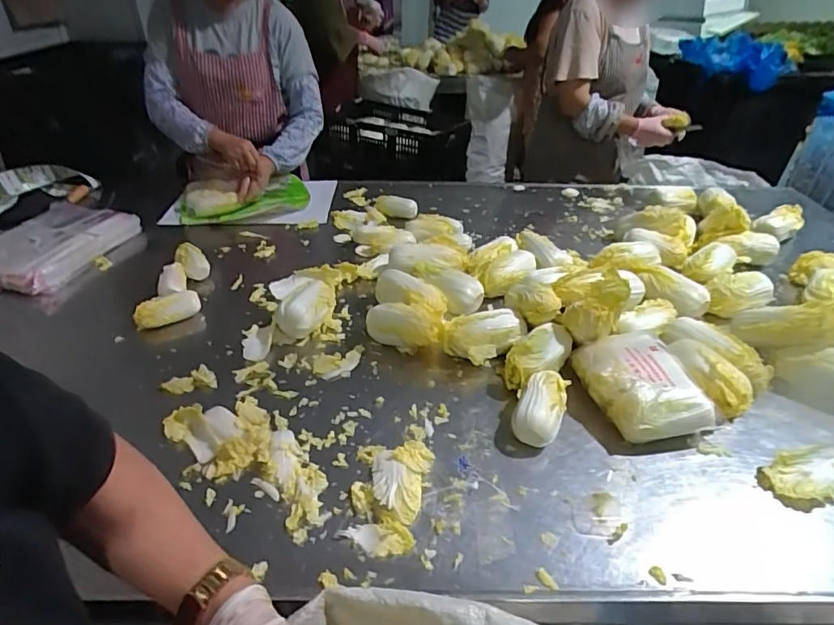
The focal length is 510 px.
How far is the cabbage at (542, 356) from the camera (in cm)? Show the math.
Opposite edges: (503, 370), (572, 338)
Actual span ≈ 12.3 cm
Span in the image = √((572 − 503)² + (370 − 338)²) = 76 px
Depth = focal length × actual span ÷ span in the image = 510 × 12.3 ÷ 76 = 82.5 cm
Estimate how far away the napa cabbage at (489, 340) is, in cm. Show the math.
Opposite edges: (442, 345), (526, 329)
Actual span ≈ 14.6 cm
Span in the image = √((526 − 442)² + (345 − 329)²) = 86 px
Depth = focal length × actual span ÷ span in the image = 510 × 14.6 ÷ 86 = 86.6 cm
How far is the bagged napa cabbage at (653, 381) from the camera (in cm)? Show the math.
Opposite edges: (604, 337), (683, 435)
Actual span ≈ 19.1 cm
Span in the image = √((683 − 604)² + (435 − 337)²) = 126 px
Depth = focal length × actual span ÷ span in the image = 510 × 19.1 ÷ 126 = 77.3 cm
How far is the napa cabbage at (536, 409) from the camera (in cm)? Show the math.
Opposite edges: (552, 370), (528, 445)
Actual span ≈ 11.6 cm
Span in the image = √((552 − 528)² + (445 − 370)²) = 79 px
Depth = focal length × actual span ÷ span in the image = 510 × 11.6 ÷ 79 = 74.9 cm
